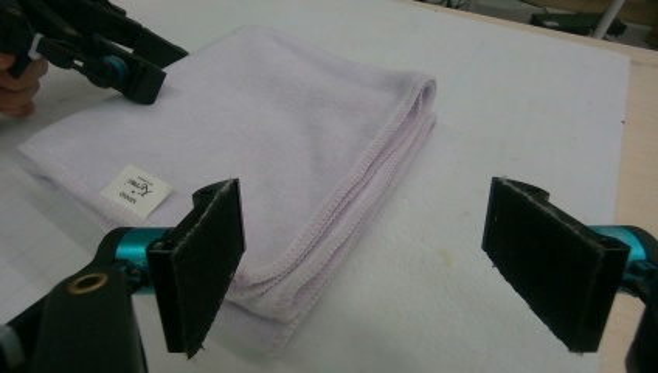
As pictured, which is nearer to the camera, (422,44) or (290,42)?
(290,42)

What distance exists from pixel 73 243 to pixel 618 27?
246.0 centimetres

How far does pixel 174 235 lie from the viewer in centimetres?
7.3

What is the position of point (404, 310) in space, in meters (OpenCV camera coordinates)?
(0.035, 0.057, 0.154)

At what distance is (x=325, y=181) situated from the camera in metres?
0.178

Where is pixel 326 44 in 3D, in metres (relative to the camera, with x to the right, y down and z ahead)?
(-0.002, -0.142, 0.337)

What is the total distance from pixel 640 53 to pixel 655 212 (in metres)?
0.223

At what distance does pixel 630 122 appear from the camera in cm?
25.0

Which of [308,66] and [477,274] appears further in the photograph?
[308,66]

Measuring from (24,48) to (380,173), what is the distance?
0.757ft

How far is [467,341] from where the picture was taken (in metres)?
0.145

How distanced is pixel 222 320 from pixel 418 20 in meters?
0.363

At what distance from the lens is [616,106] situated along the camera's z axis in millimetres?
262

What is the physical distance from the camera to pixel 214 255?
0.083 metres

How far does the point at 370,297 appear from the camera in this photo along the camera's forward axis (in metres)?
0.158

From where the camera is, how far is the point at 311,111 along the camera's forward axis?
215mm

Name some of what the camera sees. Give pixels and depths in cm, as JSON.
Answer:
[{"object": "towel", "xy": [256, 132], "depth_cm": 20.3}]

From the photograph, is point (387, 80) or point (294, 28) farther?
point (294, 28)
